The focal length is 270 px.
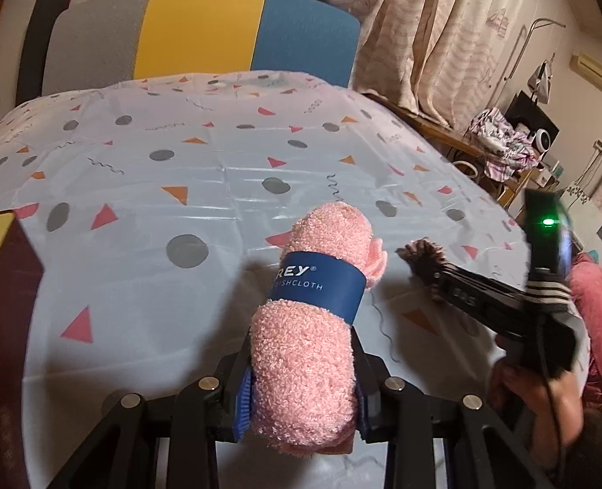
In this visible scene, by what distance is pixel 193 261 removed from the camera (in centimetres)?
17.4

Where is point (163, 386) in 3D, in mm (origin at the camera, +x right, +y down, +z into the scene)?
(-73, 74, 112)

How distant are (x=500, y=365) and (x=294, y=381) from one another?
182 mm

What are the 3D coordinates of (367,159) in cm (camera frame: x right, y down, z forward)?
(10.7, -13.8, 40.4)

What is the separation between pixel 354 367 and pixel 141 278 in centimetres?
14.3

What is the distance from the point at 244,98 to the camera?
1.639 ft

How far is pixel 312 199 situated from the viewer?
0.28 meters

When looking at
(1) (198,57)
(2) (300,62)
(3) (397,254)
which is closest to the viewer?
(3) (397,254)

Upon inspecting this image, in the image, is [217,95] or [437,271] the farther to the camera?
[217,95]

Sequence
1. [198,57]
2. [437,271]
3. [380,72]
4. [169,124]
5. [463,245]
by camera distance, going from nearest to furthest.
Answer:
[437,271], [463,245], [169,124], [198,57], [380,72]

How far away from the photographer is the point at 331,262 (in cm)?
11.1

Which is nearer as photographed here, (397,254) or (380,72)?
(397,254)

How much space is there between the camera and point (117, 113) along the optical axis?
34.9 cm

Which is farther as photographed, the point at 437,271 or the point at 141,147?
the point at 141,147

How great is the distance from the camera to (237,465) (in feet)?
0.30

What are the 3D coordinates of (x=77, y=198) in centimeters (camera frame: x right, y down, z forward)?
(-21.5, -4.9, 18.6)

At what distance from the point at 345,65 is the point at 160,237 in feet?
3.19

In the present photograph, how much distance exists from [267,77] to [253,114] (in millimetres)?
281

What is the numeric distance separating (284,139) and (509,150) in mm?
1593

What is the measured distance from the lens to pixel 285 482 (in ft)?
0.30

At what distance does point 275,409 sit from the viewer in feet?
0.24

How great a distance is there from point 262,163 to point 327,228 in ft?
0.72

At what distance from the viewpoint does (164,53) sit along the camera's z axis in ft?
1.93
